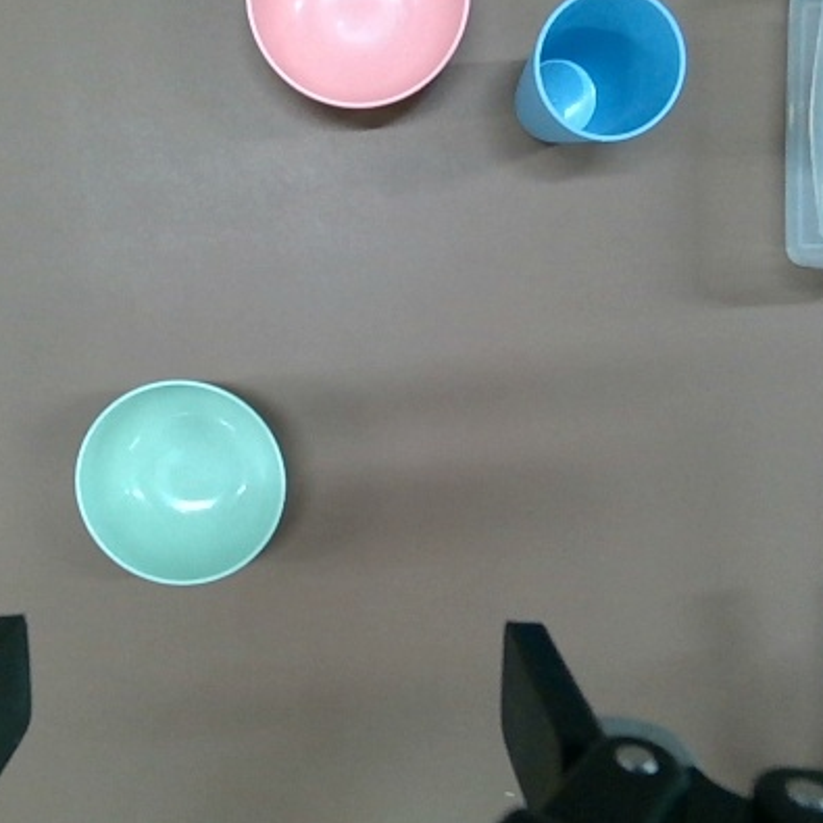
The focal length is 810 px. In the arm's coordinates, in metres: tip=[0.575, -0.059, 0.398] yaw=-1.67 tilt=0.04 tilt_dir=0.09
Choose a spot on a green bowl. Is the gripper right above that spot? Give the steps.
Green bowl: pixel (180, 467)
Where the gripper would land: (309, 388)
Gap right in the image ~ -0.090 m
Gap up in the image ~ -0.054 m
Image right, in the arm's axes = (cos(yaw), sin(yaw)) = (cos(-1.67), sin(-1.67)) = (-0.099, -0.995)
Image up, in the arm's axes = (-sin(yaw), cos(yaw)) = (0.995, -0.099)
Move = gap right * image right + gap up * image up = -0.090 * (-0.099, -0.995) + (-0.054) * (0.995, -0.099) = (-0.045, 0.095) m
Goal = tip + move = (0.575, -0.059) + (-0.045, 0.095) = (0.530, 0.036) m
Distance to move = sqrt((-0.045)**2 + 0.095**2) = 0.105 m
Lined up (within 0.02 m)? 0.105 >= 0.02, so no
